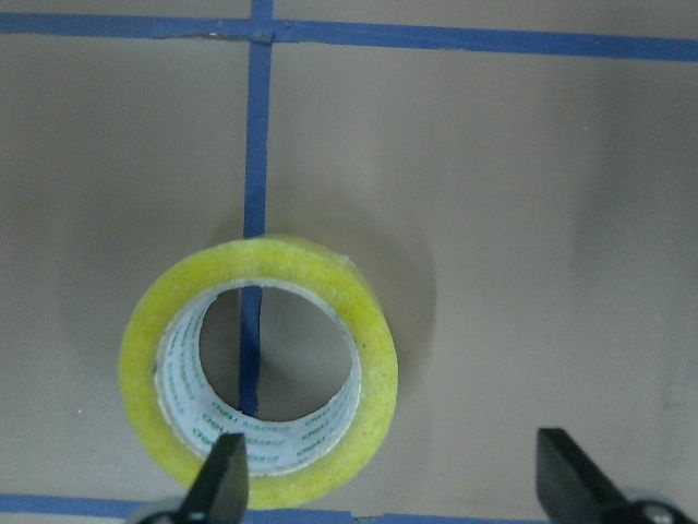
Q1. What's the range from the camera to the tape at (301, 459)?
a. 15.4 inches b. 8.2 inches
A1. b

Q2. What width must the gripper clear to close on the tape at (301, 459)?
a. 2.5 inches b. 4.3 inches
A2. b

